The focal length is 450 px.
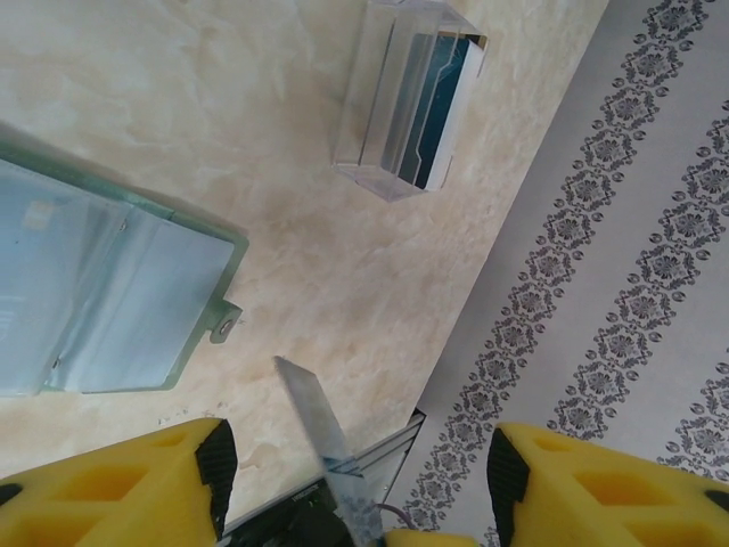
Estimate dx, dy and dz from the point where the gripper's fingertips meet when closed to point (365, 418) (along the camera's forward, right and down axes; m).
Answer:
(0.464, 0.009, 0.142)

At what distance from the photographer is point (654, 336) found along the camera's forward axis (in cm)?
59.0

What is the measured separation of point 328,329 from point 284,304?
75 mm

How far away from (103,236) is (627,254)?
637mm

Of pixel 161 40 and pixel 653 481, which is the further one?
pixel 161 40

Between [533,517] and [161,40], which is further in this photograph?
[161,40]

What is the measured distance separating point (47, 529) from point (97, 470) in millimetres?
12

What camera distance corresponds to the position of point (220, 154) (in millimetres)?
231

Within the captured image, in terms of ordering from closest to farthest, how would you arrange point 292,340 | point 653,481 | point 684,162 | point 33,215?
point 653,481 < point 33,215 < point 292,340 < point 684,162

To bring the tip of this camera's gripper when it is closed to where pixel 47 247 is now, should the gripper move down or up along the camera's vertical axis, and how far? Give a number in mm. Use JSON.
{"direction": "up", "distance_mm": 46}

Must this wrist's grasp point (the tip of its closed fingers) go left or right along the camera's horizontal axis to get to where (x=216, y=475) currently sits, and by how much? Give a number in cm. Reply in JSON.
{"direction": "left", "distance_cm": 2.7}

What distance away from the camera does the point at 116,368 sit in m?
0.231

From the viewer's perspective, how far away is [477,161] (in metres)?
0.479

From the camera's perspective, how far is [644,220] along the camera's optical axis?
60.0cm

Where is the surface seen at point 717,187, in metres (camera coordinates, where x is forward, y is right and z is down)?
(0.558, 0.454, -0.113)

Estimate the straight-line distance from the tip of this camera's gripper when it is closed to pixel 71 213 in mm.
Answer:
152

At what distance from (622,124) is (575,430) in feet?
1.428

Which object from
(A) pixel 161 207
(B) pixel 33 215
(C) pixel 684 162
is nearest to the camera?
(B) pixel 33 215

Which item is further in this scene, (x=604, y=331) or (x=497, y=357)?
(x=497, y=357)

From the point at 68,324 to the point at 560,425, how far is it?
2.136ft

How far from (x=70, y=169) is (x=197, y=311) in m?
0.103

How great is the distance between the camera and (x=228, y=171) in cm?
24.0

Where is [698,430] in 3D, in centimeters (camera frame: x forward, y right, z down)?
(56.2, 43.3, 19.4)

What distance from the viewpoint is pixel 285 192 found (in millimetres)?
278

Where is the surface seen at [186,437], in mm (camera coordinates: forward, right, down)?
(80, -31, 29)

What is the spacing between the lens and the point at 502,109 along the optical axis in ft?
1.543

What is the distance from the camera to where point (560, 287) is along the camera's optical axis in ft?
2.148
